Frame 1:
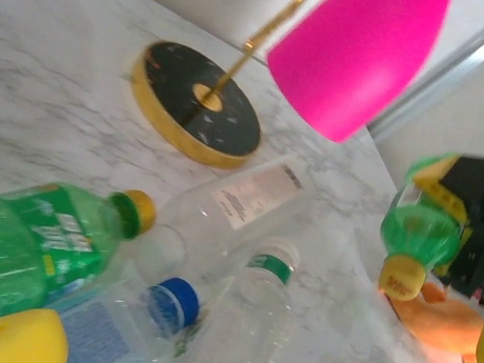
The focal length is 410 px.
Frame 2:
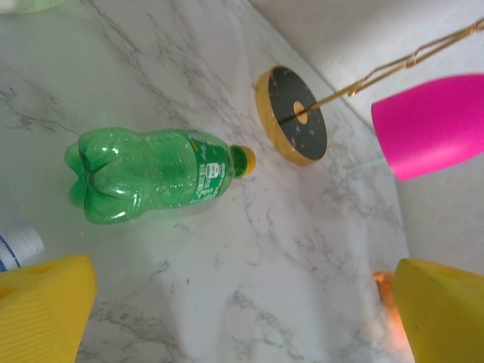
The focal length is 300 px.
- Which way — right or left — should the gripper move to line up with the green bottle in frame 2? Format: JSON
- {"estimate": "left"}
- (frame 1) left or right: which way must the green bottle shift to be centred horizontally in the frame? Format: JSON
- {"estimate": "right"}
